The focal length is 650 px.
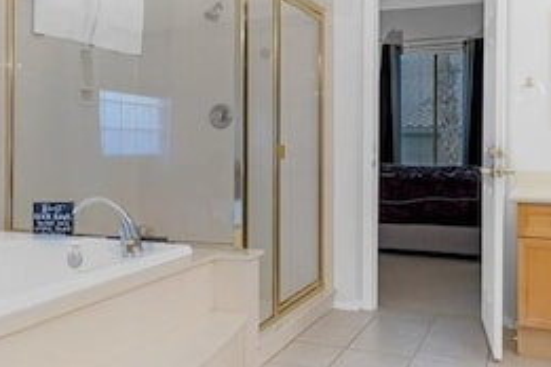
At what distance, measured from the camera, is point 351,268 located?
3891 millimetres

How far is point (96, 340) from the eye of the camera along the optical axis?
2.17m

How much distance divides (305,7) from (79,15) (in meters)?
1.25

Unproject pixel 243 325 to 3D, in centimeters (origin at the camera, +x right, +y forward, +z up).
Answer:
(-14, 282, -60)

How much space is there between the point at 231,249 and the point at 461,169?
11.2 ft

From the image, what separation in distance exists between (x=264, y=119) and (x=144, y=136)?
2.35ft

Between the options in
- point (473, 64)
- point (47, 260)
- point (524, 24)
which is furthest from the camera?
point (473, 64)

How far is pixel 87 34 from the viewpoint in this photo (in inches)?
138

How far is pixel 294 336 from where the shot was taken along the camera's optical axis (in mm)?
3376

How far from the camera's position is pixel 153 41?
12.0ft

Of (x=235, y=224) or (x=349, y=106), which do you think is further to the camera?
(x=349, y=106)

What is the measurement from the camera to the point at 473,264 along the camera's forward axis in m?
5.39

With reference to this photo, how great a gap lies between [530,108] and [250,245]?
1.67m

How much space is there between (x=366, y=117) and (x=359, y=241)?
734 millimetres

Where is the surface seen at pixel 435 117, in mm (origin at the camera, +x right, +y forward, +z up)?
(1678, 6808, 710)

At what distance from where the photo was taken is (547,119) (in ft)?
11.3

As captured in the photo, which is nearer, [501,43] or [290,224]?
[501,43]

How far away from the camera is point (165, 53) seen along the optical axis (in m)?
3.62

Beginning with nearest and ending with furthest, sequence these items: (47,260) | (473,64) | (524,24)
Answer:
1. (47,260)
2. (524,24)
3. (473,64)

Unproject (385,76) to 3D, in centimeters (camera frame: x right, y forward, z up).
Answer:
(116, 684, 114)

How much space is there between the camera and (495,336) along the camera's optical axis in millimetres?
3069

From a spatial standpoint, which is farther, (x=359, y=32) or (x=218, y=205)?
(x=359, y=32)

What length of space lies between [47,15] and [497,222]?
2.46 m
